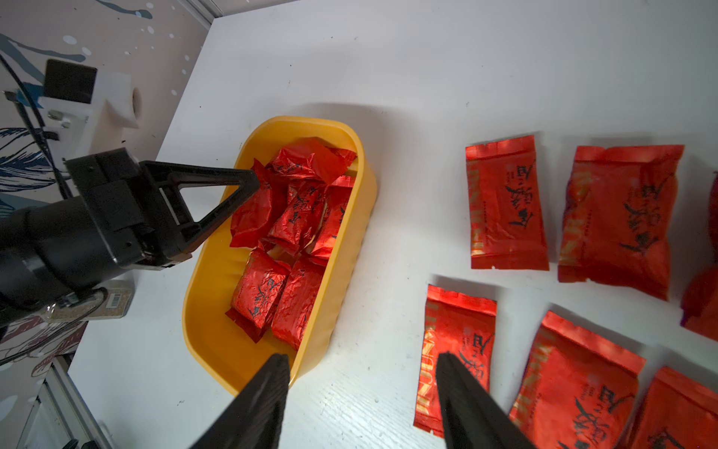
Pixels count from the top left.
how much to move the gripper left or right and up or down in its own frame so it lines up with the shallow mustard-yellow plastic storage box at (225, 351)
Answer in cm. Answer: Left by 13.4 cm, then down by 13.0 cm.
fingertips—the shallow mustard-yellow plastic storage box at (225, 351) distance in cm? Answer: About 21.4 cm.
